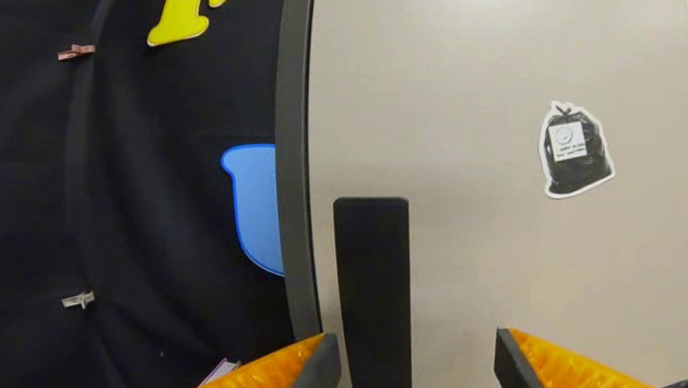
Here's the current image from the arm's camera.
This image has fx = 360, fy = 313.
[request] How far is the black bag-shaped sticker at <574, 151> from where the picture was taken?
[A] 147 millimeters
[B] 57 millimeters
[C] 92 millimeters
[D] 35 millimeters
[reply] [A] 147 millimeters
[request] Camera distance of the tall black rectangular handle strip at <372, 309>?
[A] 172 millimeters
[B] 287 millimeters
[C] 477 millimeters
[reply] [A] 172 millimeters
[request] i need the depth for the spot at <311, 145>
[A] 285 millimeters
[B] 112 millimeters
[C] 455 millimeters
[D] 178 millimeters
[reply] [D] 178 millimeters
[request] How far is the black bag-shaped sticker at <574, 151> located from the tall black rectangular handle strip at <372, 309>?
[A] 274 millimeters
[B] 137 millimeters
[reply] [B] 137 millimeters
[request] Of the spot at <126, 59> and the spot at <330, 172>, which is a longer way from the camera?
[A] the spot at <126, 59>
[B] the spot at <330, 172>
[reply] [A] the spot at <126, 59>
